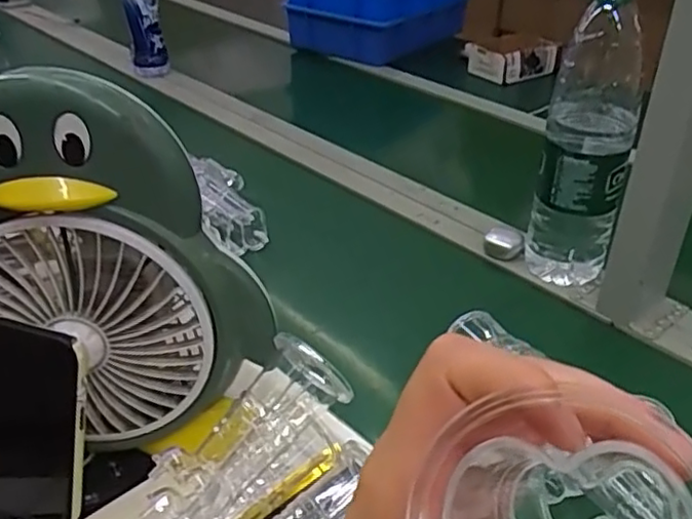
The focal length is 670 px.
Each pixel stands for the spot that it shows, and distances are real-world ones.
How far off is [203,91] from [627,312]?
0.891 meters

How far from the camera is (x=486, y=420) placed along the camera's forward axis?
0.527 feet

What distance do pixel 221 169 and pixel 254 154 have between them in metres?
0.159

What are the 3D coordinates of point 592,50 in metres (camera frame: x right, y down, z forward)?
(0.231, -0.195, 0.618)

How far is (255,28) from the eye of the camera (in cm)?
156.0

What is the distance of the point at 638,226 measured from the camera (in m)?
0.622

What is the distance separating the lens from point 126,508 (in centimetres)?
49.4

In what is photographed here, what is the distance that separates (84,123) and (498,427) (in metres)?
0.336

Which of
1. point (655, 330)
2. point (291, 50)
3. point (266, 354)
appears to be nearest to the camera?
point (266, 354)

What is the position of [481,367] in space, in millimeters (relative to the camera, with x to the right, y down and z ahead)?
(34, 27, 164)

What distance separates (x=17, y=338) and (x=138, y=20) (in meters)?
0.932

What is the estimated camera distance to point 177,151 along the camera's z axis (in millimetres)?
447

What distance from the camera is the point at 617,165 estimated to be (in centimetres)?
64.7

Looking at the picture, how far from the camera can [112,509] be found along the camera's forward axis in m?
0.492

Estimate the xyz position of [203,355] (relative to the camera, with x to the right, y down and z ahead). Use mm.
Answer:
(-102, 69, 486)

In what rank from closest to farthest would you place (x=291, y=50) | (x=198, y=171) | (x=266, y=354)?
(x=266, y=354)
(x=198, y=171)
(x=291, y=50)

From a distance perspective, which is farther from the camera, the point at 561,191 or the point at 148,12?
the point at 148,12

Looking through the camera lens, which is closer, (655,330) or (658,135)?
(658,135)

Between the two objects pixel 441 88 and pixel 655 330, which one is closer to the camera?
pixel 655 330

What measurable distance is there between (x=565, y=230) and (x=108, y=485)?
20.60 inches

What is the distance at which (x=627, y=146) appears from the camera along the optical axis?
63.7 cm

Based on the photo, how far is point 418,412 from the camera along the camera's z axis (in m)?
0.171

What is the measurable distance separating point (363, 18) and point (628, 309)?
915 mm
